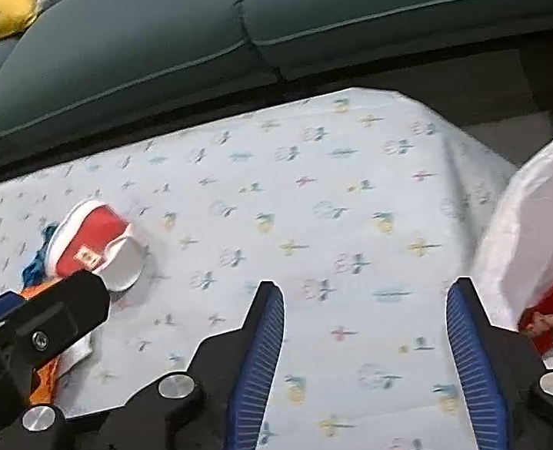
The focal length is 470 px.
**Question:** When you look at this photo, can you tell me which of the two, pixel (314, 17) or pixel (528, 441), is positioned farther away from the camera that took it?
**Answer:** pixel (314, 17)

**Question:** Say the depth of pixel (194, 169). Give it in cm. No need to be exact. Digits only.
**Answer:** 46

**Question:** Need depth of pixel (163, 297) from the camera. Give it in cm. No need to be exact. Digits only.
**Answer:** 39

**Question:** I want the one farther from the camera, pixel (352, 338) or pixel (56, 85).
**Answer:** pixel (56, 85)

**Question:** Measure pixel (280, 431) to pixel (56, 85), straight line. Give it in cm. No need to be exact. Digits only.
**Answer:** 88

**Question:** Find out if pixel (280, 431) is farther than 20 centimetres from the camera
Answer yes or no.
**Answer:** yes

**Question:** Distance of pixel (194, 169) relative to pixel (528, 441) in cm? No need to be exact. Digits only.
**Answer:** 42

